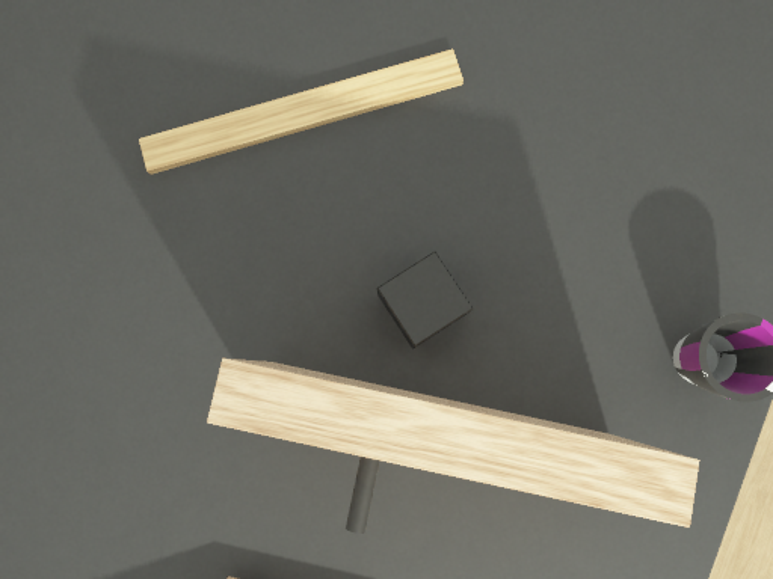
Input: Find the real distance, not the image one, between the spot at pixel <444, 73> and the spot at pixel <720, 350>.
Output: 25.2 centimeters.
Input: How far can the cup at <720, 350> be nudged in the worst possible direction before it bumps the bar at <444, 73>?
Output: 21.6 centimeters.
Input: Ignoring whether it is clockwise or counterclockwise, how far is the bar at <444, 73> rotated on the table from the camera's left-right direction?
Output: 17°.
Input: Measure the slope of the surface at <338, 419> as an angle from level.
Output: 0°.
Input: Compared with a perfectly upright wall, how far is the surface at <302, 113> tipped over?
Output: 90°.
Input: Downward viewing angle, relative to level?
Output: 83°.
